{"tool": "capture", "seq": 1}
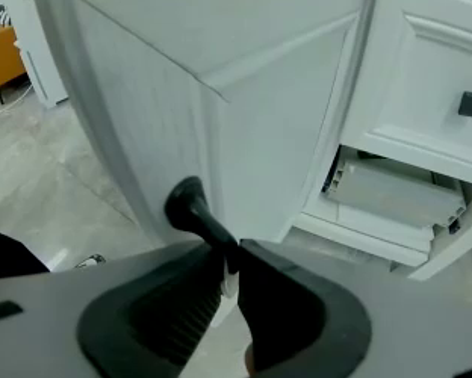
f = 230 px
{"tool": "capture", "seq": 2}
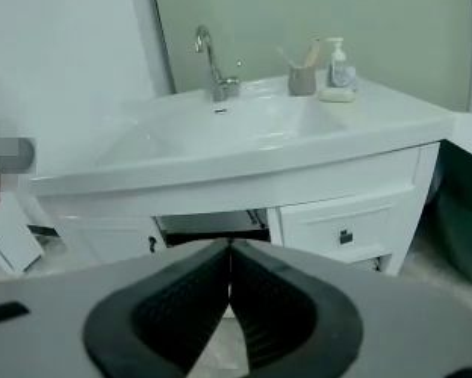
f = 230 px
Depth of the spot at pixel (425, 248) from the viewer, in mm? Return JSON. {"result_mm": 938}
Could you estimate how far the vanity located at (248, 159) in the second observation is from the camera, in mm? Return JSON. {"result_mm": 393}
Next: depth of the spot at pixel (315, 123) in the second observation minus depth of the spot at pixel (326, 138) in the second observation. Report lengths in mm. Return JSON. {"result_mm": 228}
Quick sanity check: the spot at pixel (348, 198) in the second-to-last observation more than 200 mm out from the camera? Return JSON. {"result": true}
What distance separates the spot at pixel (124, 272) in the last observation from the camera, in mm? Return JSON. {"result_mm": 80}
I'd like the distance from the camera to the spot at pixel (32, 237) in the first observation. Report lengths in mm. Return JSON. {"result_mm": 669}
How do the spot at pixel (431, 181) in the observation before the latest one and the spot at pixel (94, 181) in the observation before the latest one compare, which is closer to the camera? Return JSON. {"result": "spot at pixel (431, 181) in the observation before the latest one"}
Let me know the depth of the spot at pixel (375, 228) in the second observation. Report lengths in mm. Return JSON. {"result_mm": 496}
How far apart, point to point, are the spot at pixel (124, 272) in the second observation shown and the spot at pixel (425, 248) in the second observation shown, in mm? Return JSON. {"result_mm": 1304}
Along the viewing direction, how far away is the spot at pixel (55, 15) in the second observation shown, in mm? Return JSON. {"result_mm": 609}
